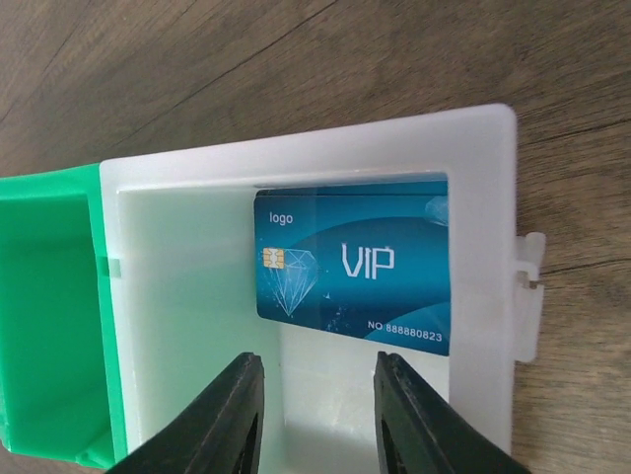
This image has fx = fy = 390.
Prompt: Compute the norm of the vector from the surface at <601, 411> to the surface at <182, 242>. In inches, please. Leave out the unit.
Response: 6.0

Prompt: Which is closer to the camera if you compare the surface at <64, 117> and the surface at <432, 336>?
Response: surface at <432, 336>

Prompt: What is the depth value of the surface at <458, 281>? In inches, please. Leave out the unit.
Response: 2.8

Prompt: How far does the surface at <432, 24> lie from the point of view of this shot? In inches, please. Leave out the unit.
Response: 5.5

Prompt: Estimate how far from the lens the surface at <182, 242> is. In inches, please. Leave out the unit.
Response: 5.6

